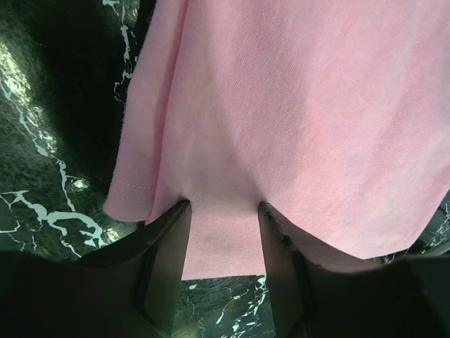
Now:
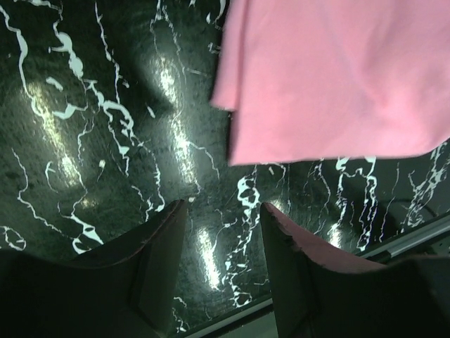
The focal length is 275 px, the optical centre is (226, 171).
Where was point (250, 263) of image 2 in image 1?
[261, 319]
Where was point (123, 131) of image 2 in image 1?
[87, 242]
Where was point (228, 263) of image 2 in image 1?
[235, 325]
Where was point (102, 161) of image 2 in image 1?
hidden
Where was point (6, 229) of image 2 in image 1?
out of view
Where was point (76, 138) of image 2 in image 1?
hidden
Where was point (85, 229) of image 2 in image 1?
out of view
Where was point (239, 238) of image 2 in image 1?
[250, 303]
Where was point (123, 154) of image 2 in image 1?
hidden
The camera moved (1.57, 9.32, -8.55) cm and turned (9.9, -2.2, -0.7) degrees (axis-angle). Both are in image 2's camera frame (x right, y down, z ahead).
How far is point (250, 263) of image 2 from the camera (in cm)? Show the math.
Match in image 1: (261, 319)
Lens distortion: small
Without the rotation = (261, 319) rotated by (-9.9, 2.2, 0.7) degrees = (274, 389)
Parallax in y = 389 - 263 = 126 px
Pixels from centre = 389 - 171 = 218 px
Depth = (focal length * move down - pixels from centre * move ahead) / parallax = (275 * 9.32 - 218 * (-8.55)) / 126 = (2563 - (-1863.9)) / 126 = 4426.9 / 126 = 35.1 cm
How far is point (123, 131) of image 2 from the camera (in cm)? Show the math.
Match in image 1: (87, 242)
Lens distortion: small
Without the rotation = (87, 242) rotated by (-9.9, 2.2, 0.7) degrees = (91, 292)
Parallax in y = 292 - 131 = 161 px
Pixels from centre = 292 - 171 = 121 px
Depth = (focal length * move down - pixels from centre * move ahead) / parallax = (275 * 9.32 - 121 * (-8.55)) / 161 = (2563 - (-1034.55)) / 161 = 3597.55 / 161 = 22.3 cm
